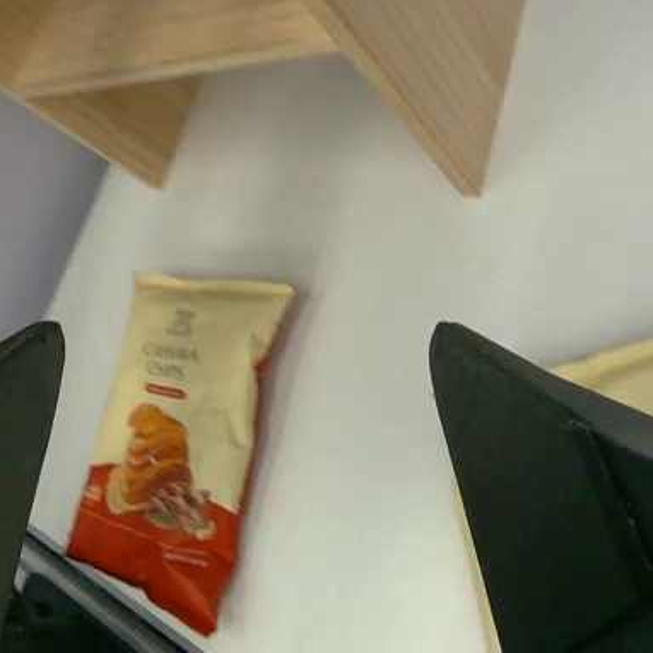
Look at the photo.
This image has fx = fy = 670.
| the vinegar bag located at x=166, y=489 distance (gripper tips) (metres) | 0.44 |
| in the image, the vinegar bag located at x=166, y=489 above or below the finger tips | below |
